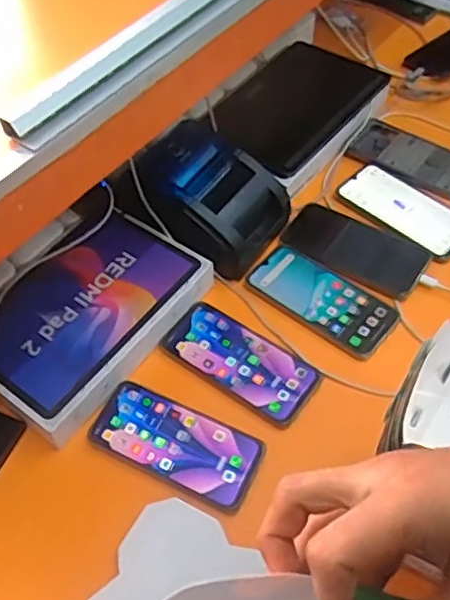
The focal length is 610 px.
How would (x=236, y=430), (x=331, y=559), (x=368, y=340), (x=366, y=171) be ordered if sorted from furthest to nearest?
(x=366, y=171) → (x=368, y=340) → (x=236, y=430) → (x=331, y=559)

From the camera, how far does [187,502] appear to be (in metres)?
0.575

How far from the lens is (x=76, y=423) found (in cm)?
62.2

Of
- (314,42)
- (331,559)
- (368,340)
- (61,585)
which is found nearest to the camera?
(331,559)

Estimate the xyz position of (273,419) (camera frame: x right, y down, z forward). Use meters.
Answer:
(0.049, 0.124, 0.639)

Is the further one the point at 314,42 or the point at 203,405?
the point at 314,42

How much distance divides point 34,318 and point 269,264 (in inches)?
11.37

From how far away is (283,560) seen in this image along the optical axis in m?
0.267

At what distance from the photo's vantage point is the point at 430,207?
81.4cm

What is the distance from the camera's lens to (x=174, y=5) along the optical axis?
18.57 inches

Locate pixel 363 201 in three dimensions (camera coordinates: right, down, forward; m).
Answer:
(0.179, -0.128, 0.815)

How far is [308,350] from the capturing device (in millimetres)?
688

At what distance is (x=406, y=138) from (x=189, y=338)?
0.446 metres

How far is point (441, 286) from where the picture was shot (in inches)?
28.93

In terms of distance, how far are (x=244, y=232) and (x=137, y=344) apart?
191mm

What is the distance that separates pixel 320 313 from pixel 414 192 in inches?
9.39

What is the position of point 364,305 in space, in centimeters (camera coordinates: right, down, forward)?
(16.0, 0.7, 72.2)

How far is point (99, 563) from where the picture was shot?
561 millimetres

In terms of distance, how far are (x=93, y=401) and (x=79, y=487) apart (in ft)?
0.286

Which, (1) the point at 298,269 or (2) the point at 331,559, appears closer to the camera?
(2) the point at 331,559

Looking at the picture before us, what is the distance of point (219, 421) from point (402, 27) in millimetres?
816

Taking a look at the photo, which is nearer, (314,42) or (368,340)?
(368,340)

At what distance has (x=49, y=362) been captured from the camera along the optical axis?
25.12 inches
